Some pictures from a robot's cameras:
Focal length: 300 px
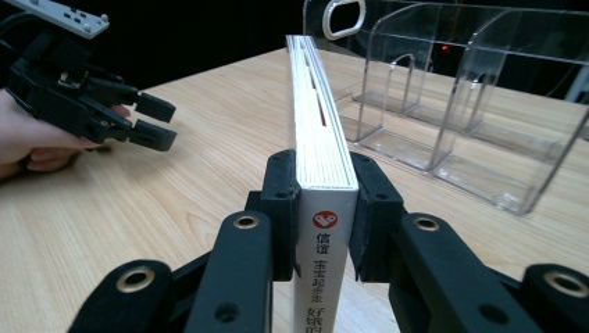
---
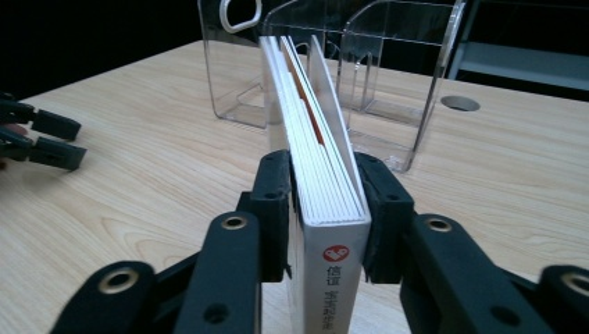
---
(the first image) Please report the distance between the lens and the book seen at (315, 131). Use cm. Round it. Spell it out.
eleven centimetres
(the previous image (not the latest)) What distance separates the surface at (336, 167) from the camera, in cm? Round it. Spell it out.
nine centimetres
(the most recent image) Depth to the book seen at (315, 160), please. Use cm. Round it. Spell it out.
ten centimetres
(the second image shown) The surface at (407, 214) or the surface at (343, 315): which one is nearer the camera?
the surface at (407, 214)
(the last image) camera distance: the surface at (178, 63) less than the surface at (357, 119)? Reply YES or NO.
NO
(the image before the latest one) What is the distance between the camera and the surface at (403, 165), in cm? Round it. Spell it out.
thirty centimetres
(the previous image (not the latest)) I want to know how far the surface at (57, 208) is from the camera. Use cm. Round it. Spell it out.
twenty-seven centimetres
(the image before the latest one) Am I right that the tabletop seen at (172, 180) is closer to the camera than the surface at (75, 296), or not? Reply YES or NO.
NO
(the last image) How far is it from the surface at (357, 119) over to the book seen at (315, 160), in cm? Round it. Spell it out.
twenty-nine centimetres
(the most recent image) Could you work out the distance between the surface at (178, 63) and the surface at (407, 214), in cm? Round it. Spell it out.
fifty-eight centimetres
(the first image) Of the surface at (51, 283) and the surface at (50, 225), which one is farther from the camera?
the surface at (50, 225)
